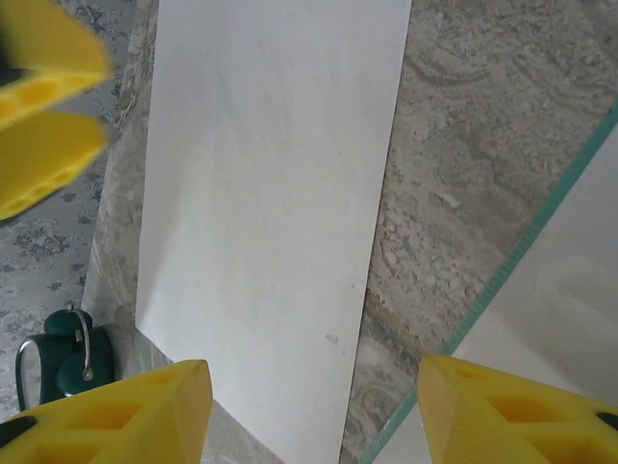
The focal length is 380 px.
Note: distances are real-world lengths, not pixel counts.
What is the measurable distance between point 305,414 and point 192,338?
10.1 cm

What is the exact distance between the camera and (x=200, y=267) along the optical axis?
0.229 m

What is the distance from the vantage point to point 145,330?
0.942 feet

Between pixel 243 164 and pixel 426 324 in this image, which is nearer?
pixel 426 324

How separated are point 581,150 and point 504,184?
2.0 centimetres

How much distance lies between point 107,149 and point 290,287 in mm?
263

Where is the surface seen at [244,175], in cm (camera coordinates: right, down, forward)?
(-3.4, -3.0, 19.7)

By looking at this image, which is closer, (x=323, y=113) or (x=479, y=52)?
(x=479, y=52)

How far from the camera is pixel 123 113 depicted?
317 mm

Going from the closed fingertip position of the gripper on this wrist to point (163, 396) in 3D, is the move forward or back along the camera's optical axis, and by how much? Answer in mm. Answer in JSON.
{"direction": "back", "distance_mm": 22}

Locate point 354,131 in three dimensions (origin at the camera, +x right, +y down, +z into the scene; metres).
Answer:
(0.017, -0.039, 0.147)

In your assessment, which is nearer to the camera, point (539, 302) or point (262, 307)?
point (539, 302)

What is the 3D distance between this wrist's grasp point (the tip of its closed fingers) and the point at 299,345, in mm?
77

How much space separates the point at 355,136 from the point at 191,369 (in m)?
0.103

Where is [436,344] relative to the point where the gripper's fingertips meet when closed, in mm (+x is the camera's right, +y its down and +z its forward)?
(41, 2, 30)

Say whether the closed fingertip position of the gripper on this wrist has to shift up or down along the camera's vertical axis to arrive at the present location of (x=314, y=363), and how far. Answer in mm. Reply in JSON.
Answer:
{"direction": "down", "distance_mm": 21}

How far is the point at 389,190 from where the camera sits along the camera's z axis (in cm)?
13.6

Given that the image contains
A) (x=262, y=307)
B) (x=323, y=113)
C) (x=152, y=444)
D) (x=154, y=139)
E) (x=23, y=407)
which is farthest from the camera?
(x=23, y=407)

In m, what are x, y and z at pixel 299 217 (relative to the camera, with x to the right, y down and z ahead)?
(-0.005, -0.007, 0.169)

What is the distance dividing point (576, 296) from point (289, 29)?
0.511 ft

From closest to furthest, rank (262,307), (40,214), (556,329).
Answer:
(556,329) < (262,307) < (40,214)

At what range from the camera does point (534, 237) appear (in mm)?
104

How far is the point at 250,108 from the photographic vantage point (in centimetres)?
19.4

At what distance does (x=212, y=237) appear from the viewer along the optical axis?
8.64 inches

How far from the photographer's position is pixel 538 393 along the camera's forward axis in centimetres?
7.0

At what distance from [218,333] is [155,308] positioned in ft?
0.273

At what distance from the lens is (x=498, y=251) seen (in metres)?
0.110
